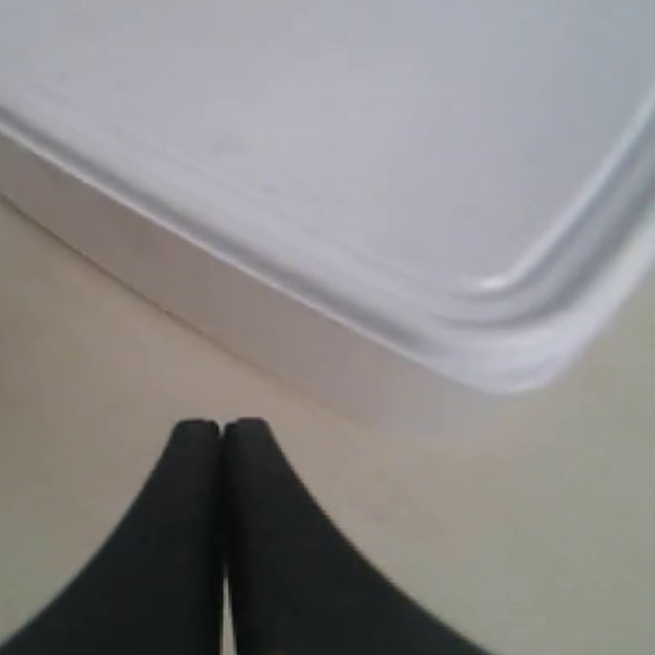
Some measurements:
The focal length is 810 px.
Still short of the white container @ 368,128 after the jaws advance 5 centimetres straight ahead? yes
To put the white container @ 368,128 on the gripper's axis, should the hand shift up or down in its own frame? up
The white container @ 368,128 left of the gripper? no
